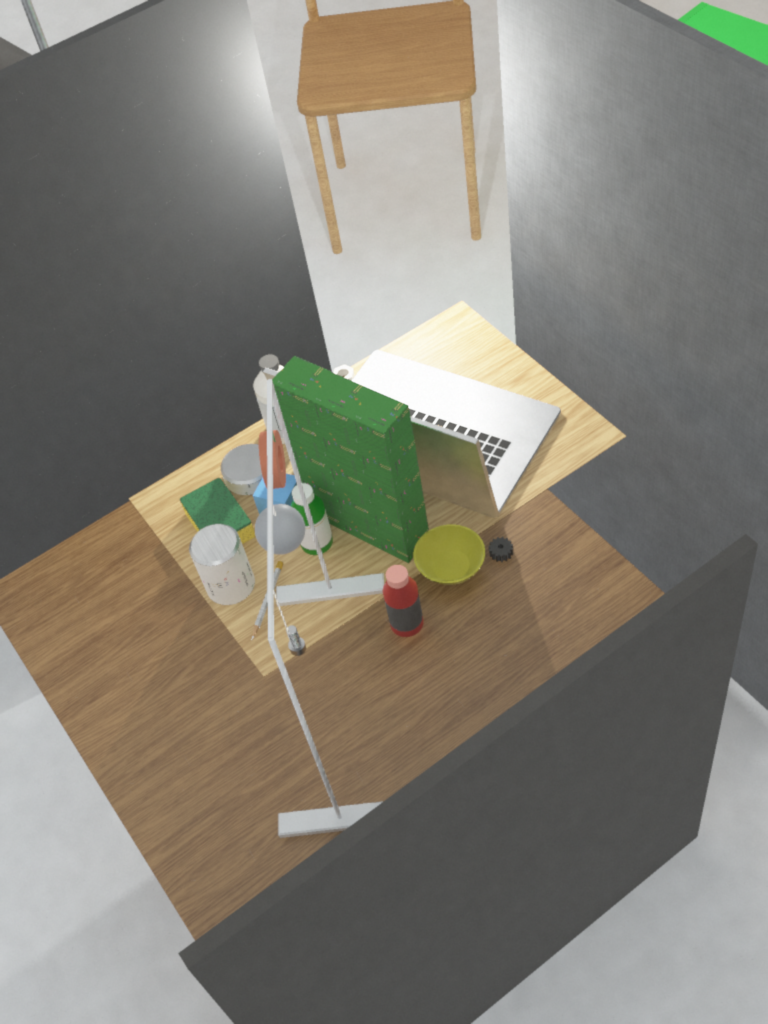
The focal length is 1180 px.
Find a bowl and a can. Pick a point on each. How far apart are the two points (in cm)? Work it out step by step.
Bowl: at (449, 554), depth ≈ 175.6 cm
Can: at (222, 564), depth ≈ 167.4 cm
Difference in the image plane ≈ 32.6 cm
Depth difference = 175.6 - 167.4 = 8.2 cm
Distance = √(difference in the image plane² + depth difference²) = √(32.6² + 8.2²) = 33.6 cm
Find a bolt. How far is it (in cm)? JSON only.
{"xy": [295, 642], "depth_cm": 130.7}
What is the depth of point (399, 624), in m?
1.659
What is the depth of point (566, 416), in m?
1.897
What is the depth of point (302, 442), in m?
1.682
